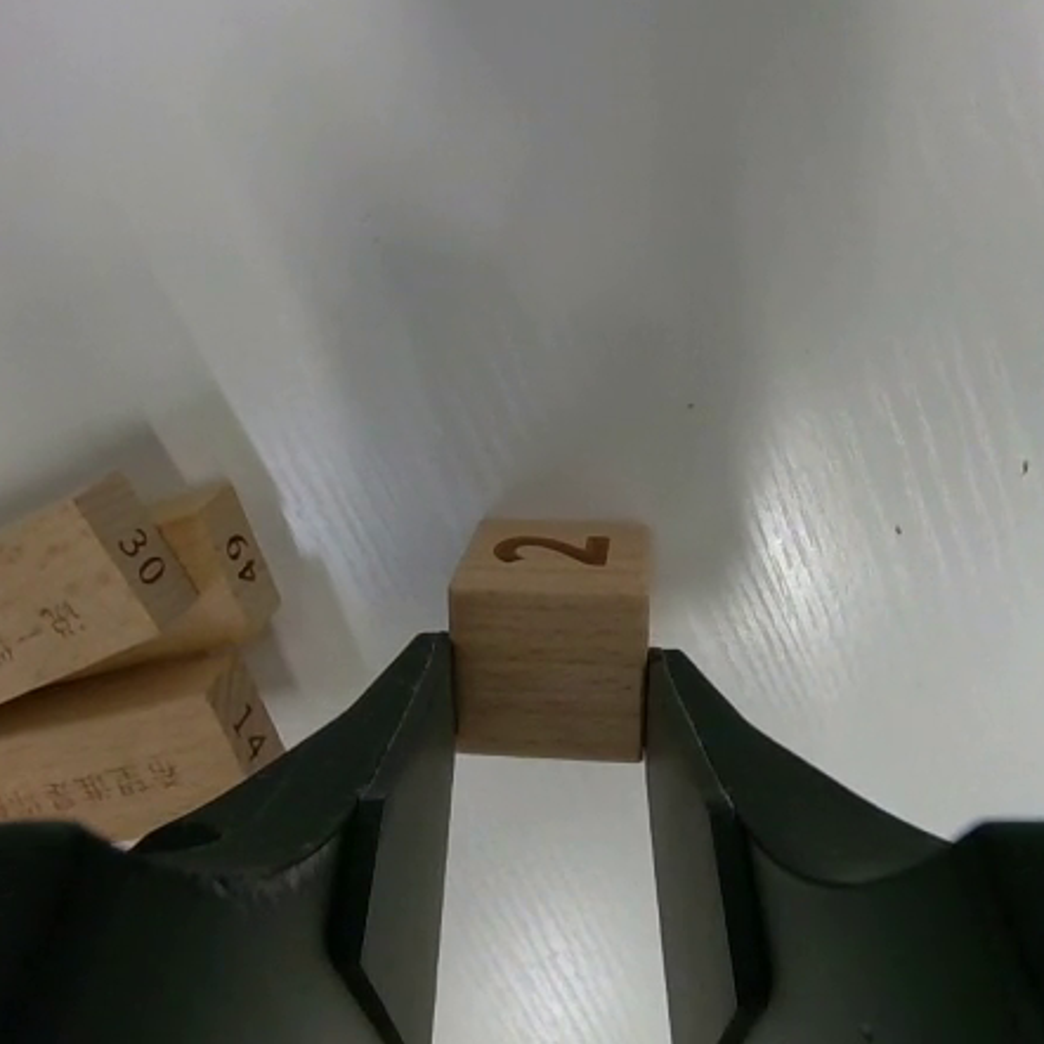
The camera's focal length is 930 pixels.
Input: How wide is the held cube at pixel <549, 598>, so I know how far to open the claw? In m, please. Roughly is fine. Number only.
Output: 0.03
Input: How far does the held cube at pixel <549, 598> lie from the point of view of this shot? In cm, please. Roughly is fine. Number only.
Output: 13
